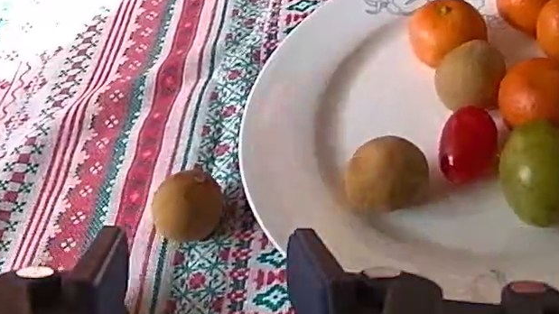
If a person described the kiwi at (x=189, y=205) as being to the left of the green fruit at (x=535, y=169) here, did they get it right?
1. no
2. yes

2.

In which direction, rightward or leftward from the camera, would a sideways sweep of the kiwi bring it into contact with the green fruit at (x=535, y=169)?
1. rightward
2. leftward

1.

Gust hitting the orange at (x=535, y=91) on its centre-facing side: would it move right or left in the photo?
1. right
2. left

1.

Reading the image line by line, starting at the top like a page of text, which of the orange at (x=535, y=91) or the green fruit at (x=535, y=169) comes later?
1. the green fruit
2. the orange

1.

